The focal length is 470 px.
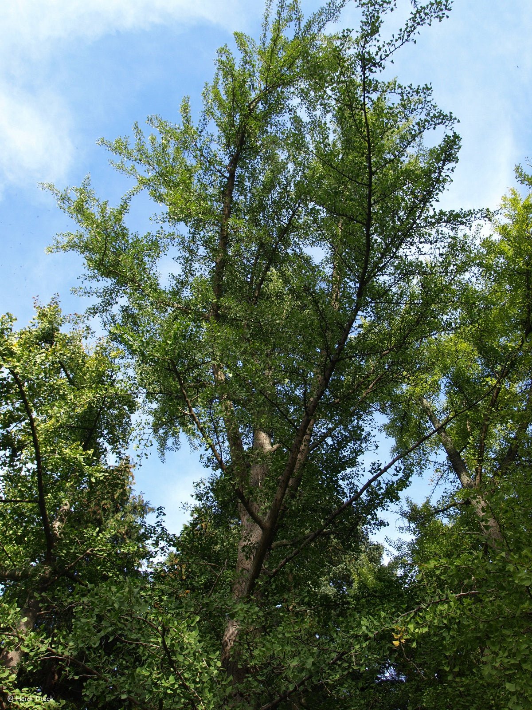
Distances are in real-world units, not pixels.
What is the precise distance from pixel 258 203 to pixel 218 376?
414cm

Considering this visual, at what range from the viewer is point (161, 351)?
17.8 ft

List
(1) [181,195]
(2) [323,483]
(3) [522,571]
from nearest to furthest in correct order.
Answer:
(3) [522,571], (2) [323,483], (1) [181,195]

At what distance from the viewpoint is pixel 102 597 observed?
4.40 metres

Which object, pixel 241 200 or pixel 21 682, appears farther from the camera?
pixel 241 200

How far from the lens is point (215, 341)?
6.15m

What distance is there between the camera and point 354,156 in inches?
226

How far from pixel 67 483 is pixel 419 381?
5.55 metres

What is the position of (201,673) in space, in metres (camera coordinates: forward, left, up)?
(3.97, 0.54, -2.68)

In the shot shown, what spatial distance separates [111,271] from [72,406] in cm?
256

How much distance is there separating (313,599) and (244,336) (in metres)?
3.63

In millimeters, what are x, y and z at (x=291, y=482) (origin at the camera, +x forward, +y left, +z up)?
(6500, -358, -1754)

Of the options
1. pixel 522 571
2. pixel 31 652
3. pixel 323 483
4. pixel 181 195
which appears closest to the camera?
pixel 522 571

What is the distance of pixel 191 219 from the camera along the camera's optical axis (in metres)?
9.34

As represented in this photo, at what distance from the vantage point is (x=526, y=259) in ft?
32.1

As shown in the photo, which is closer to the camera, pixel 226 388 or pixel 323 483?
pixel 226 388

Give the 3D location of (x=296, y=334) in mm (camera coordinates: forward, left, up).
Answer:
(6289, -412, 275)

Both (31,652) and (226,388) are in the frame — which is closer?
(31,652)

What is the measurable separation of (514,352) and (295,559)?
5.28 m

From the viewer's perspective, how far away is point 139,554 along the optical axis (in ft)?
23.4

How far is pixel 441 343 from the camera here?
11133mm

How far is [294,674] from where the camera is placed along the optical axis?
413 cm

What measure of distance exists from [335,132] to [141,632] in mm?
8550
